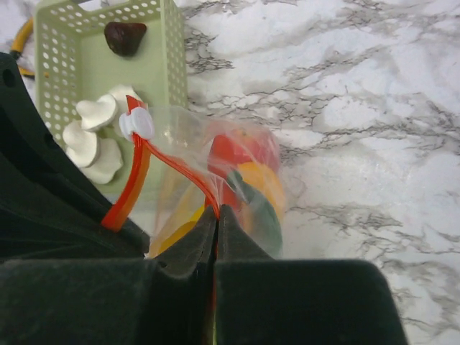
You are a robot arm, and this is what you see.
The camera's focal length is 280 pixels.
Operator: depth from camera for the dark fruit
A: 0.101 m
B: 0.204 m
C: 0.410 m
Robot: C: 0.410 m
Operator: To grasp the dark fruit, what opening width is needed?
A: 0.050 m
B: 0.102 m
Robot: A: 0.050 m
